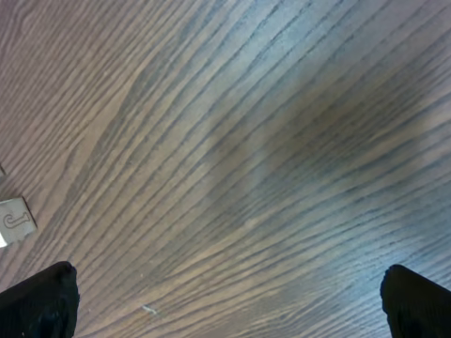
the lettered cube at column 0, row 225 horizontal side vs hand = Left
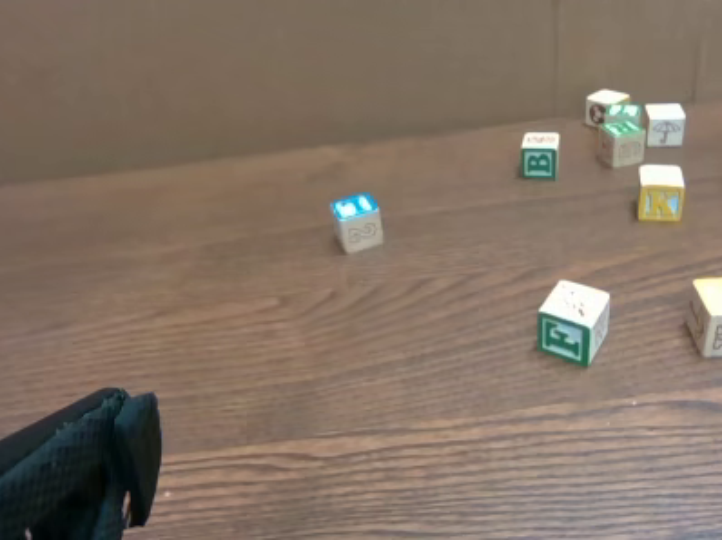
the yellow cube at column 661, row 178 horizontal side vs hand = Right
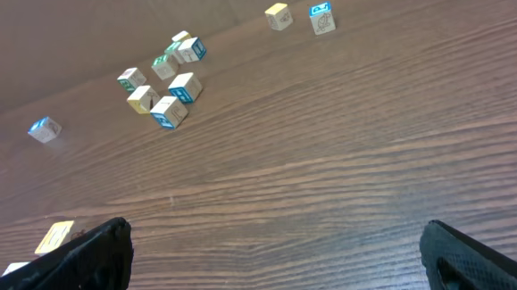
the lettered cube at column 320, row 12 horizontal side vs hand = Right
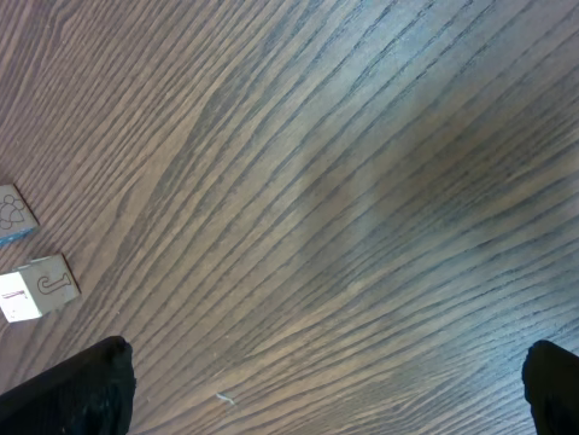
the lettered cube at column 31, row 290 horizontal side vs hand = Left
